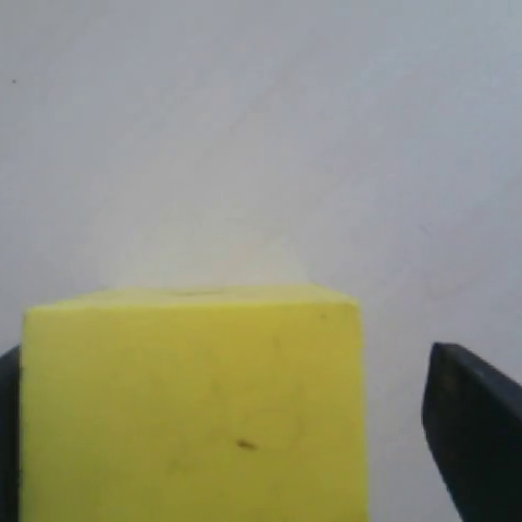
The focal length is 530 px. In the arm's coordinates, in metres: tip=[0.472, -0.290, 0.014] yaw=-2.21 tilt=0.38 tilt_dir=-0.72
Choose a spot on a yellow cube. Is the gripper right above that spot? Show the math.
Yellow cube: pixel (179, 405)
Where the gripper would land: (252, 379)
Offset right in the image ≈ -0.013 m
Offset up in the image ≈ 0.003 m
Image right, in the arm's axes = (cos(yaw), sin(yaw)) = (cos(-2.21), sin(-2.21)) = (-0.597, -0.803)
Image up, in the arm's axes = (-sin(yaw), cos(yaw)) = (0.803, -0.597)
Move = offset right · image right + offset up · image up = -0.013 · (-0.597, -0.803) + 0.003 · (0.803, -0.597) = (0.010, 0.009) m
Goal = tip + move = (0.472, -0.290) + (0.010, 0.009) = (0.482, -0.281) m
Distance to move = √(0.010² + 0.009²) = 0.013 m
Lined up (within 0.02 m)? 0.013 < 0.02, so yes
